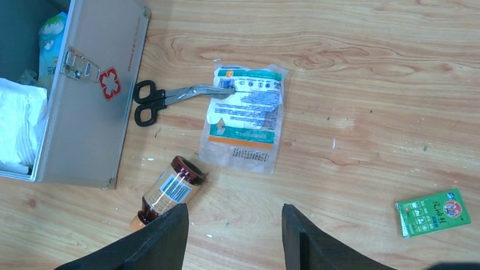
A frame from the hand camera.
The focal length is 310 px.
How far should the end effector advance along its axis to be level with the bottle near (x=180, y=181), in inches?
Still 5.1 inches.

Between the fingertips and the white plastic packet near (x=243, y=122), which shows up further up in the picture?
In the picture, the white plastic packet near (x=243, y=122) appears further up.

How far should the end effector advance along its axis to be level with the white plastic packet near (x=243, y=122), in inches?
Still 7.8 inches.

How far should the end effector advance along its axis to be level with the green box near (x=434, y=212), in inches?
Still 3.0 inches.

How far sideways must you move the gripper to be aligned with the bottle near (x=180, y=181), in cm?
Around 6.7 centimeters to the left.

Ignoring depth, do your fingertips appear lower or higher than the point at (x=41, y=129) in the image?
The fingertips are lower in the image.

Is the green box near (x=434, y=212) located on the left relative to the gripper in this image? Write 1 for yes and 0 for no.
0

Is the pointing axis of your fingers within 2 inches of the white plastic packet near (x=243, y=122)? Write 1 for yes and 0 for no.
0

